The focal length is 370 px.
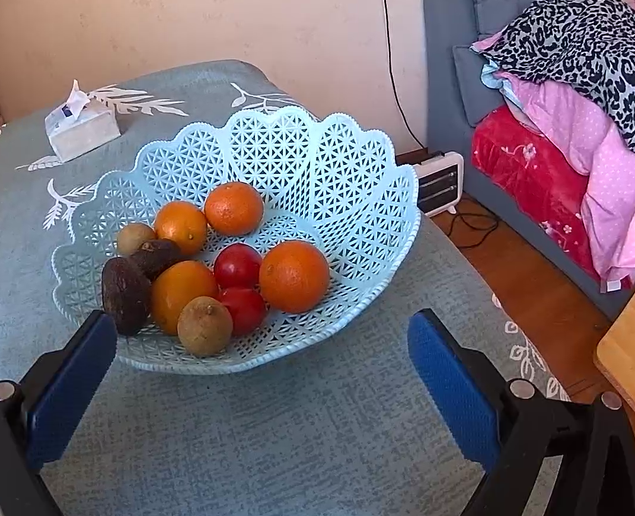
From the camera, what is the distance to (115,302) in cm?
15.4

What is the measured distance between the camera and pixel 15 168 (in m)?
0.377

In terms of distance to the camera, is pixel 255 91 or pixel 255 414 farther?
pixel 255 91

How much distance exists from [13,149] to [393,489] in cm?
65.2

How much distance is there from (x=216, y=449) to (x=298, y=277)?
91 mm

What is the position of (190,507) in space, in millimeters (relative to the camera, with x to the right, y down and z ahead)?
(-47, 108, 121)

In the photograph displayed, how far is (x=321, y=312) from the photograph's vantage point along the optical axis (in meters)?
0.188

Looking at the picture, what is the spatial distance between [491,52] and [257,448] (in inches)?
57.00

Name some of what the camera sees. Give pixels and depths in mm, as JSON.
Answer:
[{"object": "small heater", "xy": [440, 181], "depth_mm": 1319}, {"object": "light blue lattice fruit basket", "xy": [309, 156], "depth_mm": 261}]

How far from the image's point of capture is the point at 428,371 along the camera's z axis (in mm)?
102

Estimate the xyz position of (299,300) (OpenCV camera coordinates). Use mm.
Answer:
(-9, 21, 182)

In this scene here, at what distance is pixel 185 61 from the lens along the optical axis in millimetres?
1043

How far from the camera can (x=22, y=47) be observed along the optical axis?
753 mm

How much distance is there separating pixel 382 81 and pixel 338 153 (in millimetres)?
1328

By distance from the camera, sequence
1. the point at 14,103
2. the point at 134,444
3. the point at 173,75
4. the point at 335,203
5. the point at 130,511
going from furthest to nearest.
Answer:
the point at 14,103
the point at 173,75
the point at 335,203
the point at 134,444
the point at 130,511

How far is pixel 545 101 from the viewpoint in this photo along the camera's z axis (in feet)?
3.142

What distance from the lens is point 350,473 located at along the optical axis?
129 mm

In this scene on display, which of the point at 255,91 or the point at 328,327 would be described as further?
the point at 255,91
